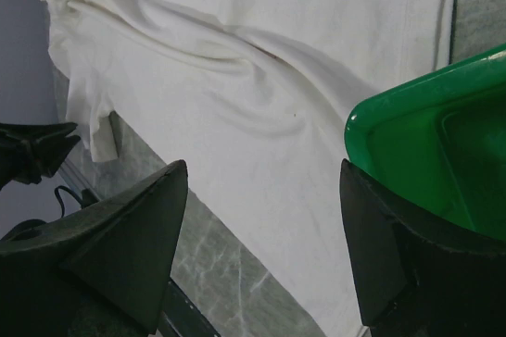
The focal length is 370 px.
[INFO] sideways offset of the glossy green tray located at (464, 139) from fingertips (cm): right 10.0
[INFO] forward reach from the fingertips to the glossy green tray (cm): 3.0
